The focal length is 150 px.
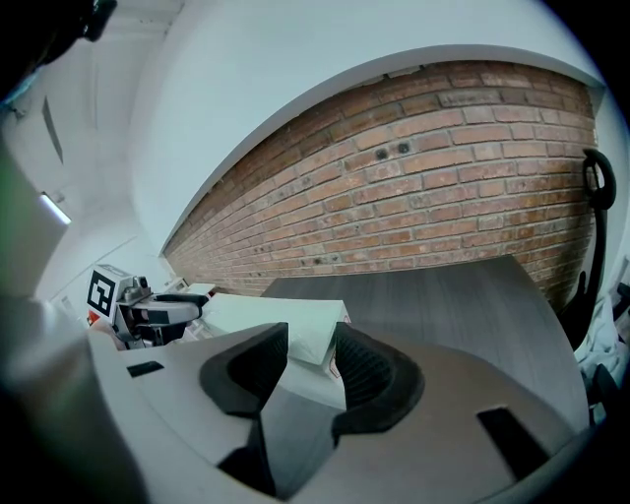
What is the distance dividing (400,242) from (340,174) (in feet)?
1.102

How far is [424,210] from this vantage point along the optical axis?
427mm

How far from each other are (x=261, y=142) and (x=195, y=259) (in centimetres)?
169.3

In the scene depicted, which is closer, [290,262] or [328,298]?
[328,298]

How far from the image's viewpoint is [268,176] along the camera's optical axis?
0.609 meters

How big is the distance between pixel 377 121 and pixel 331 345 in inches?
22.12

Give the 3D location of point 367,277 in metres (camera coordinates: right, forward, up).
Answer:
(0.234, 0.619, -0.125)

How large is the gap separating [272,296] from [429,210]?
0.810 meters

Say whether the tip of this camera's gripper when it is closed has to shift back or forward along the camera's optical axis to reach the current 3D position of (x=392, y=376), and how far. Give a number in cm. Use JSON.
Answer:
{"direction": "back", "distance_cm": 6.2}

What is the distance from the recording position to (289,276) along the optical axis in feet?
2.884

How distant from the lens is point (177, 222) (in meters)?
1.024

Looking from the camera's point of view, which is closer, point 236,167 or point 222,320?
point 222,320

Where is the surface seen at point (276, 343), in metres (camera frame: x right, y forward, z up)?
(-0.025, 0.086, -0.062)

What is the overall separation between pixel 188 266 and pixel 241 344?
259.9cm

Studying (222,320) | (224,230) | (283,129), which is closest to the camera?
(222,320)

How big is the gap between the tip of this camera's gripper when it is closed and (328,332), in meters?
0.023

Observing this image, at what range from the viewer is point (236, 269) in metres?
1.138

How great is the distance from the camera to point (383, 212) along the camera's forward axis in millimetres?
494

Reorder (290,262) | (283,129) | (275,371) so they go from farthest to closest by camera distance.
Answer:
(290,262) → (283,129) → (275,371)

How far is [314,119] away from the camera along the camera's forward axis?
421 mm

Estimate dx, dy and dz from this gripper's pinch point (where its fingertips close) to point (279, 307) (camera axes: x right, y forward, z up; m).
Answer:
(-0.026, 0.026, -0.002)

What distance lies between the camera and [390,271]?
1.936ft

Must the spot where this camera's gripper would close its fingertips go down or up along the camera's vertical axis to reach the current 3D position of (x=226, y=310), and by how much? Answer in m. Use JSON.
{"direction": "down", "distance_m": 0.020}

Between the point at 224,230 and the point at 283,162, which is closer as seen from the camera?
the point at 283,162

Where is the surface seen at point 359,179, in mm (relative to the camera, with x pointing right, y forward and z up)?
(158, 473, 237)

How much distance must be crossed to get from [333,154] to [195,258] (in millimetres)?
1892

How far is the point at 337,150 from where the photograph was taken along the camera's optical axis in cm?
45.1
